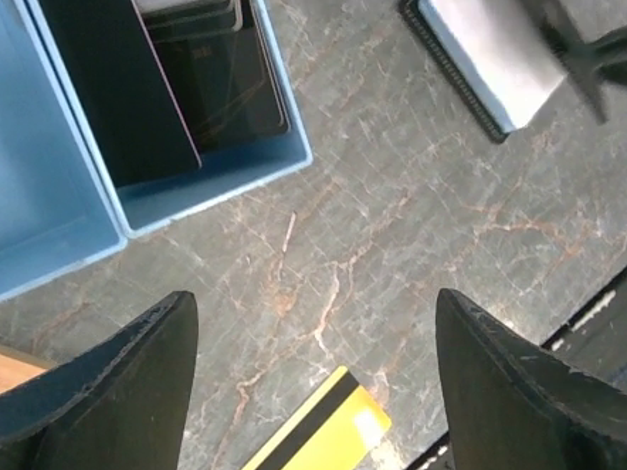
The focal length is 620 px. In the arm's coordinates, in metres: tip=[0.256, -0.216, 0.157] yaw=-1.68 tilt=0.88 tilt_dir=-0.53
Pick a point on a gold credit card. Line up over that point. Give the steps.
Gold credit card: pixel (326, 438)
Spot straight below the gripper: (174, 234)
Offset right in the picture ≈ 0.080 m
Offset up in the picture ≈ -0.117 m
Picture right, in the arm's axes = (cos(yaw), sin(yaw)) = (cos(-1.68), sin(-1.68)) = (-0.109, -0.994)
Picture up, in the arm's axes = (-sin(yaw), cos(yaw)) = (0.994, -0.109)
Move = offset right × picture right + offset up × picture up = 0.080 × (-0.109, -0.994) + (-0.117) × (0.994, -0.109) = (-0.125, -0.067) m
Target = tip + move = (0.256, -0.216) + (-0.125, -0.067) = (0.131, -0.283) m
Distance to move = √((-0.125)² + (-0.067)²) = 0.142 m
Lined up already (within 0.02 m)? 0.142 ≥ 0.02, so no
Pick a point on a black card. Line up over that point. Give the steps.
Black card: pixel (146, 146)
Spot straight below the gripper: (174, 234)
Offset right in the picture ≈ -0.017 m
Offset up in the picture ≈ 0.039 m
Picture right, in the arm's axes = (cos(yaw), sin(yaw)) = (cos(-1.68), sin(-1.68)) = (-0.109, -0.994)
Picture up, in the arm's axes = (-sin(yaw), cos(yaw)) = (0.994, -0.109)
Move = offset right × picture right + offset up × picture up = -0.017 × (-0.109, -0.994) + 0.039 × (0.994, -0.109) = (0.041, 0.013) m
Target = tip + move = (0.256, -0.216) + (0.041, 0.013) = (0.297, -0.203) m
Distance to move = √(0.041² + 0.013²) = 0.043 m
Lined up already (within 0.02 m)? 0.043 ≥ 0.02, so no
